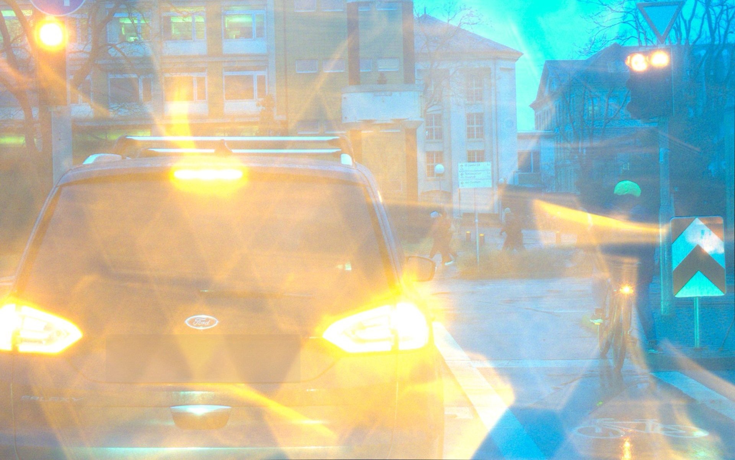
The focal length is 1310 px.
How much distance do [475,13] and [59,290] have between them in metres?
11.5

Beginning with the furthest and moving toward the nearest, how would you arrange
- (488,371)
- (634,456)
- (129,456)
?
1. (488,371)
2. (634,456)
3. (129,456)

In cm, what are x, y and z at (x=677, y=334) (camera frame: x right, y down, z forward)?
(295, 102, 1237)

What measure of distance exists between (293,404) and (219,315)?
16.3 inches

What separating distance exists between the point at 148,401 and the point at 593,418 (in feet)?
27.6

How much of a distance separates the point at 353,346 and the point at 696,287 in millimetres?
8306

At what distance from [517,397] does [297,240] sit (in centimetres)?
810

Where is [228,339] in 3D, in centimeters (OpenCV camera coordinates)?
(-49, 41, 474)

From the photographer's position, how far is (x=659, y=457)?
12.3 metres

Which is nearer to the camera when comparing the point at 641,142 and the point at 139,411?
the point at 139,411

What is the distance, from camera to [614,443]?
12335 millimetres

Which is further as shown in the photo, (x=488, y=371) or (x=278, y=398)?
(x=488, y=371)

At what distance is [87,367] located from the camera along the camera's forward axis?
4691mm

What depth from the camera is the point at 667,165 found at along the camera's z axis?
12.5 metres

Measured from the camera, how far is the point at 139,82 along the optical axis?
1278cm

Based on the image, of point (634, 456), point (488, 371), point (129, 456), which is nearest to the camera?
point (129, 456)

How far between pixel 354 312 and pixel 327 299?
0.41ft

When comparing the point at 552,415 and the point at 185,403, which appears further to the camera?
the point at 552,415

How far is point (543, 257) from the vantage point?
41.4ft

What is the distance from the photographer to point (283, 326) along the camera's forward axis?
470 cm

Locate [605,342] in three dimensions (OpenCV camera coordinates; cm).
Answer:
(229, 110, 1250)

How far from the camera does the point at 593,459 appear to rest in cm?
1240

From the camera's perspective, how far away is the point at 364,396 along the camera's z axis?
15.5 feet
